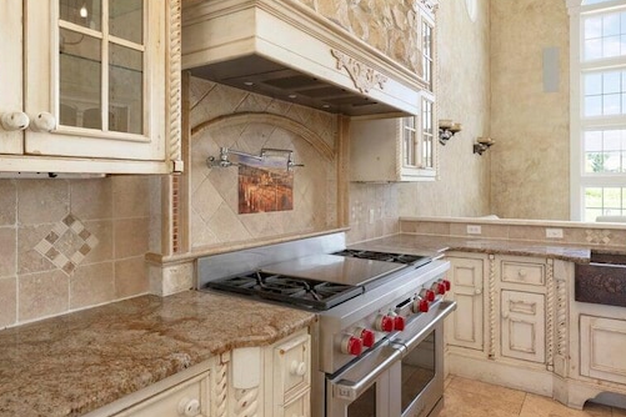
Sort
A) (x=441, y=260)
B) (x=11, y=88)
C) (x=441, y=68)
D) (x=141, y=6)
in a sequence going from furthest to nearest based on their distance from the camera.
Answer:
1. (x=441, y=68)
2. (x=441, y=260)
3. (x=141, y=6)
4. (x=11, y=88)

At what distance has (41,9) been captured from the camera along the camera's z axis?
1016 millimetres

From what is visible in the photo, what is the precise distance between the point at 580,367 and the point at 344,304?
2017mm

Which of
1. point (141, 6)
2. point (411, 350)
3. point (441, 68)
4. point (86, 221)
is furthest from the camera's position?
point (441, 68)

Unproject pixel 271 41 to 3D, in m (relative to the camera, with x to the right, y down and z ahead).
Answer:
(-0.14, -0.56, 1.42)

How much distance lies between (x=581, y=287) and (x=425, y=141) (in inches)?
55.5

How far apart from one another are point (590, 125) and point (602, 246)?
3.60m

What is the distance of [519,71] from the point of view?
19.5 feet

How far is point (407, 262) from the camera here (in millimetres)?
2320

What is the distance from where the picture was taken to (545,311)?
2805mm

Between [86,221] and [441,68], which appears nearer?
[86,221]

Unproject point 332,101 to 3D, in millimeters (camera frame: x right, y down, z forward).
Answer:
(112, -588, 2338)

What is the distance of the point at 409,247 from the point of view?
2935 mm

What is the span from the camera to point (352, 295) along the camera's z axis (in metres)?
1.70

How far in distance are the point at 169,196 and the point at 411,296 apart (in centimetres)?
119

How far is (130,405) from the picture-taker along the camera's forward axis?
1034 millimetres

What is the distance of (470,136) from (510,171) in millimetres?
1193

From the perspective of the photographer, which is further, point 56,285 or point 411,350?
point 411,350

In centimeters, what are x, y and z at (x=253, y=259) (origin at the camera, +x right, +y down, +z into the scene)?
(-28, 24, 205)

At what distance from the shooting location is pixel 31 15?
100 cm

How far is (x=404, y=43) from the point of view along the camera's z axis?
2293 mm

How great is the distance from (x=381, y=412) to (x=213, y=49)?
1581 millimetres

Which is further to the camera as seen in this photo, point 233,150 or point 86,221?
point 233,150
